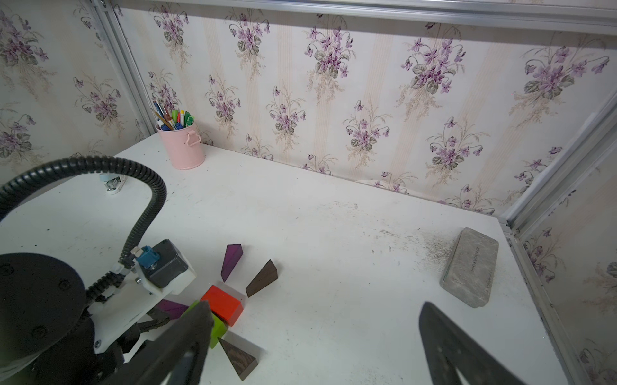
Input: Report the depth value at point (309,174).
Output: Depth: 26.2 inches.
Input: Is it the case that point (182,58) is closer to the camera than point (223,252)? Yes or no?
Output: no
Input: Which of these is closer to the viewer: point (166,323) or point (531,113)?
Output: The closer one is point (166,323).
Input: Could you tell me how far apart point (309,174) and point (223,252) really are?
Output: approx 12.9 inches
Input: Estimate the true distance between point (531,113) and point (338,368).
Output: It's about 23.6 inches.
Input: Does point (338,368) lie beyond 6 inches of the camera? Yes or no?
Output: yes
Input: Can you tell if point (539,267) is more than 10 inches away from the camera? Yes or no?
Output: yes
